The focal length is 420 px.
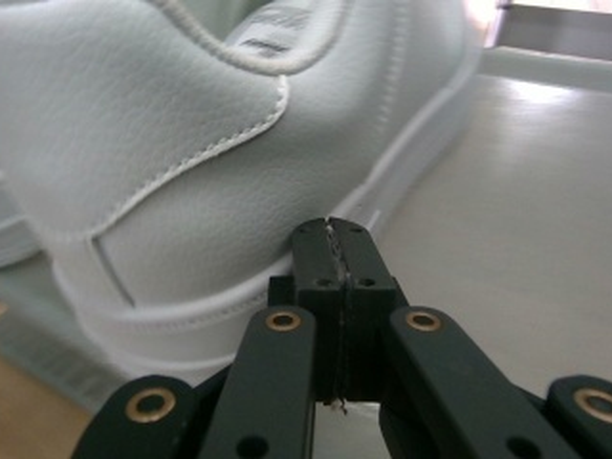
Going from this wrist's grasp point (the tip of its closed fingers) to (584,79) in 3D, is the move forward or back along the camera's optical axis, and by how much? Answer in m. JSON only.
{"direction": "forward", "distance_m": 0.126}

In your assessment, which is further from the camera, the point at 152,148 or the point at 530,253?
the point at 530,253

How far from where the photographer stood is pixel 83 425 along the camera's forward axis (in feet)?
0.989

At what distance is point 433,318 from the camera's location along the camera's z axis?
0.241ft

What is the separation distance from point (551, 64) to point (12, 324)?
1.498 feet

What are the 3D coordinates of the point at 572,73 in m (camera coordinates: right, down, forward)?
(0.153, -0.090, 0.242)

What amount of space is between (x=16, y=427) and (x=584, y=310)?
371 mm

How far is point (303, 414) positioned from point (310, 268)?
0.033m

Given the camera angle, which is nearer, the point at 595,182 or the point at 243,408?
the point at 243,408

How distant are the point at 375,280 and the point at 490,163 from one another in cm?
15.3

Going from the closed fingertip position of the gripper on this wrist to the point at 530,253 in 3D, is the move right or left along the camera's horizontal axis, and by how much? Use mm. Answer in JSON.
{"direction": "right", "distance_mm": 84}

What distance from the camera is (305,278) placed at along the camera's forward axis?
0.078 meters

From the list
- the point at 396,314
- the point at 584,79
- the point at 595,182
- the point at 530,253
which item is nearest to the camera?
the point at 396,314

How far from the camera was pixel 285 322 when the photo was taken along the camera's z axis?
0.228 ft

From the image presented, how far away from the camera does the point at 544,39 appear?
1.468 metres

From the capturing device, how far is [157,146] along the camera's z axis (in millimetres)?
76

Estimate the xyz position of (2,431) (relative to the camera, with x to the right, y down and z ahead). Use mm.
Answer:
(-226, 151, 301)

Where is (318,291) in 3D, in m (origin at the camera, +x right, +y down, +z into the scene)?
(0.002, 0.011, 0.075)

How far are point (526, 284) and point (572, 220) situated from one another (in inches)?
1.60

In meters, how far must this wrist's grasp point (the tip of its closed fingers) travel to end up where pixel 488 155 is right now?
0.135

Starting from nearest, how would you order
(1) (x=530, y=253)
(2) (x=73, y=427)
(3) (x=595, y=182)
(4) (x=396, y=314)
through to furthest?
(4) (x=396, y=314), (1) (x=530, y=253), (3) (x=595, y=182), (2) (x=73, y=427)

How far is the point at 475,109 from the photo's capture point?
0.763ft

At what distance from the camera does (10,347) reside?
34.3 cm

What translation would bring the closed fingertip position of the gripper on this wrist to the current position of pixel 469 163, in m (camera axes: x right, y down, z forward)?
(0.075, -0.039, 0.094)

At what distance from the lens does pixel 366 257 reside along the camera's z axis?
0.086m

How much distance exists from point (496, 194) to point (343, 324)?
0.142m

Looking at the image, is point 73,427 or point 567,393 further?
point 73,427
